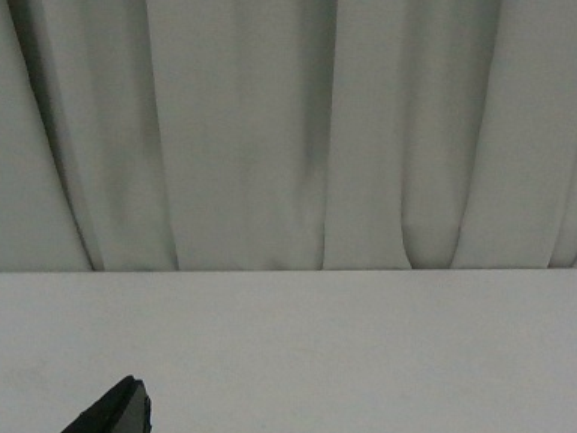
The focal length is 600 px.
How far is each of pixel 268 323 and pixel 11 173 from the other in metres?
0.263

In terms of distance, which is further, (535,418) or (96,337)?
(96,337)

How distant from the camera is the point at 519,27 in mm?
441

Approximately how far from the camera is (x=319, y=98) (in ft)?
1.631

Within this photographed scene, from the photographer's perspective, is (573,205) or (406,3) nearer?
(406,3)

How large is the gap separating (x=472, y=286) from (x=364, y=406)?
191mm

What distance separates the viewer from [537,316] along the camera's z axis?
20.63 inches

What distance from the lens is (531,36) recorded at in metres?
0.443

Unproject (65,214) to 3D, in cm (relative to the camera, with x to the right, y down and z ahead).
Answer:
(-20.8, -0.2, 56.8)

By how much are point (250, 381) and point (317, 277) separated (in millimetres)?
152

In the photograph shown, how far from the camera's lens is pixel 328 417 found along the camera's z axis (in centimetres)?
43.1

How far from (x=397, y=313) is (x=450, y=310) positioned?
4.9cm

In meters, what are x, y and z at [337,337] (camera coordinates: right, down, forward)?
(0.042, 0.104, 0.510)

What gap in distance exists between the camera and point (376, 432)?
0.416 m

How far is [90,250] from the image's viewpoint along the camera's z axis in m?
0.600

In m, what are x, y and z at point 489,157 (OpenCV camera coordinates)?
(0.170, -0.050, 0.501)

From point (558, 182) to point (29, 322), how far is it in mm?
484

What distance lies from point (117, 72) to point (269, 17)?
133 mm

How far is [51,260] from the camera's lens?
0.602 metres

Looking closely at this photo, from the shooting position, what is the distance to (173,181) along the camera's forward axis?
533 millimetres
